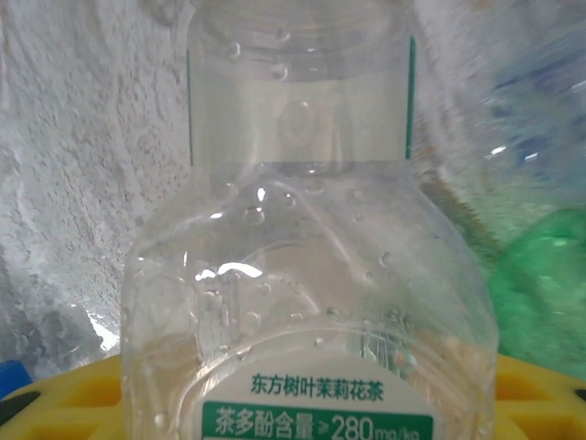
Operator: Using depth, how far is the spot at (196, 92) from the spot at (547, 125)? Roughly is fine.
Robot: 15 centimetres.
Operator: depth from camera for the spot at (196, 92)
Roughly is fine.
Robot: 13 centimetres.
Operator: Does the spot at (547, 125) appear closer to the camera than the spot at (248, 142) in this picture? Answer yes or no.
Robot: No.
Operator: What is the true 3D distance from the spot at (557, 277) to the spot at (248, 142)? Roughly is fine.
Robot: 16 centimetres.
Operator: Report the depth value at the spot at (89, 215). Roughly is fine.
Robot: 13 centimetres.
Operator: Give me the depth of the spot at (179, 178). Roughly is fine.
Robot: 14 centimetres.
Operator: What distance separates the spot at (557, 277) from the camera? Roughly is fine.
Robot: 17 centimetres.
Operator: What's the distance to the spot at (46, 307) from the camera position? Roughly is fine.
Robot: 13 centimetres.
